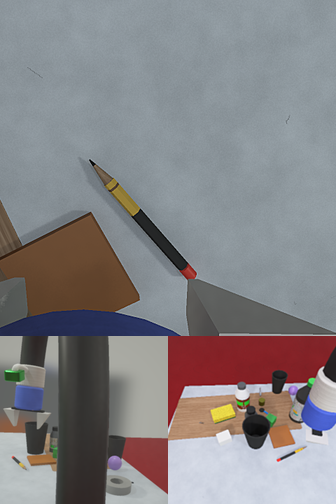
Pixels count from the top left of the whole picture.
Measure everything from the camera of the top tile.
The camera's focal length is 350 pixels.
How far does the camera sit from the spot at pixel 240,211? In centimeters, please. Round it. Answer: 27
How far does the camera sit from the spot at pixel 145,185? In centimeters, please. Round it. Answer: 25
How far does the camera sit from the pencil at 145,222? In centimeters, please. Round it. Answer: 25
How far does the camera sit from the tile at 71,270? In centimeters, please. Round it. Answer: 25
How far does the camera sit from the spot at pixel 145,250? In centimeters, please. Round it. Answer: 26
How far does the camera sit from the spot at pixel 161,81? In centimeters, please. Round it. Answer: 23
